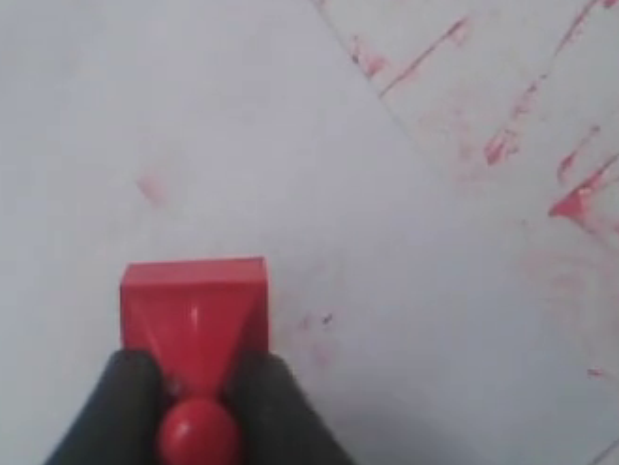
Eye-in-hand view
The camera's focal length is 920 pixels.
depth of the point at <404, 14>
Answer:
16.7 cm.
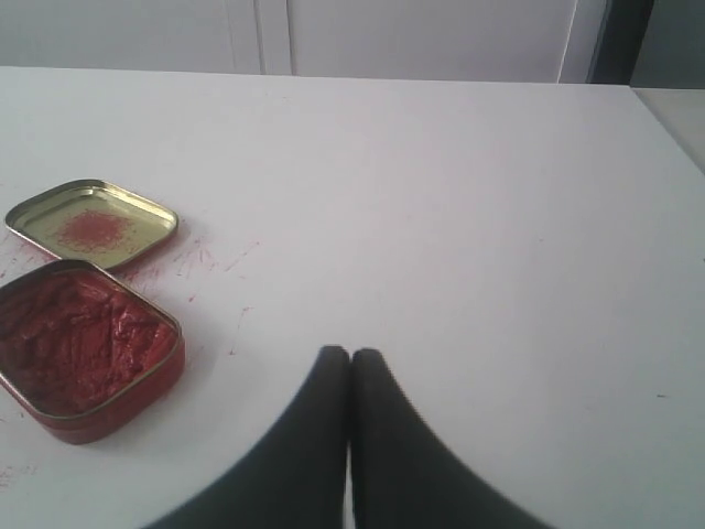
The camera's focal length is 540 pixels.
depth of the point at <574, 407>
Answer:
29.8 cm.
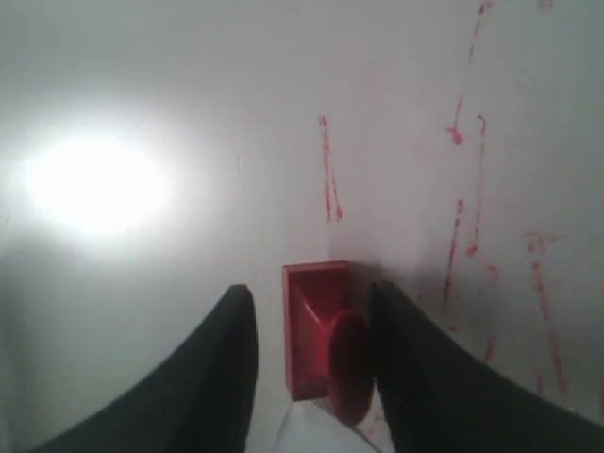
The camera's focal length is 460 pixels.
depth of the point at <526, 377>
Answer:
11.5 cm.
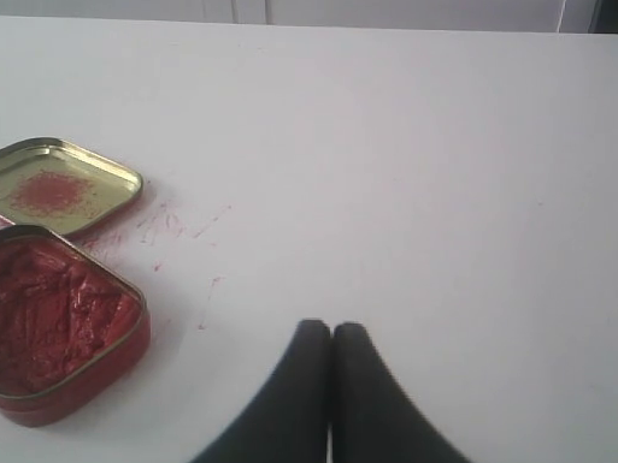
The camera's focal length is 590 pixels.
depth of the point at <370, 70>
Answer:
59.3 cm.
